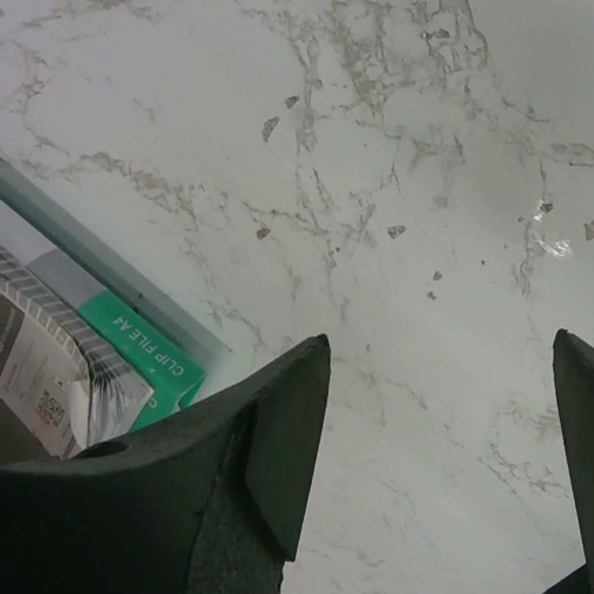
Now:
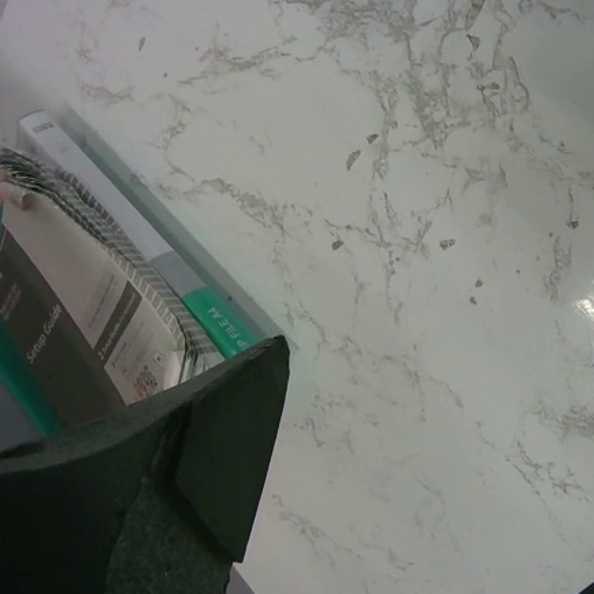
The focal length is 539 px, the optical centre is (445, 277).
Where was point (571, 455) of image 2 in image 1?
[549, 454]
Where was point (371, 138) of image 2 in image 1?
[291, 102]
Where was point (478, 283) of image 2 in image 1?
[436, 276]
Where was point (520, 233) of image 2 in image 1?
[484, 218]
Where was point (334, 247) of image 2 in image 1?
[259, 235]
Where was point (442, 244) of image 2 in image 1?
[391, 231]
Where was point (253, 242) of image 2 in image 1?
[159, 231]
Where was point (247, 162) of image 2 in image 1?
[134, 131]
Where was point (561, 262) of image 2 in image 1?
[533, 251]
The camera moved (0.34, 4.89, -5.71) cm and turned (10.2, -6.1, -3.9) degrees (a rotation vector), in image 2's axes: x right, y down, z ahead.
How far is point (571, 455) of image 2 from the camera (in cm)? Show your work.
Same point in image 1: (549, 454)
Lens distortion: small
With the camera's turn undone = (549, 454) rotated by (-10.2, 6.1, 3.9) degrees = (604, 585)
Disparity in y = 585 − 455 = 130 px
Pixels from centre = 585 − 277 = 308 px
Depth = (focal length × move down − pixels from centre × move ahead) ÷ disparity = (539 × 4.89 − 308 × (-5.71)) ÷ 130 = (2635.71 − (-1758.68)) ÷ 130 = 4394.39 ÷ 130 = 33.8 cm
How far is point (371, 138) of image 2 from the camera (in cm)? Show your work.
Same point in image 1: (291, 102)
Lens distortion: small
With the camera's turn undone = (291, 102) rotated by (-10.2, 6.1, 3.9) degrees = (365, 199)
Disparity in y = 199 − 138 = 61 px
Pixels from centre = 199 − 277 = -78 px
Depth = (focal length × move down − pixels from centre × move ahead) ÷ disparity = (539 × 4.89 − (-78) × (-5.71)) ÷ 61 = (2635.71 − 445.38) ÷ 61 = 2190.33 ÷ 61 = 35.9 cm
